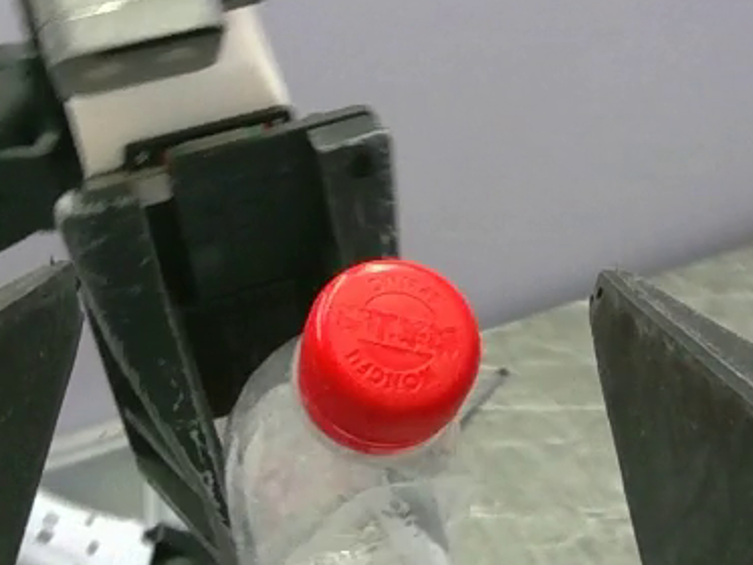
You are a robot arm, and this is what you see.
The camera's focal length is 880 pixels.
Prompt: Any idea how wide the red cap at <388, 362> is (inches)?
Response: 1.2 inches.

Prompt: Give the depth of the red-labelled bottle at <340, 440> relative to the camera. I need it in inches.
Response: 6.3 inches.

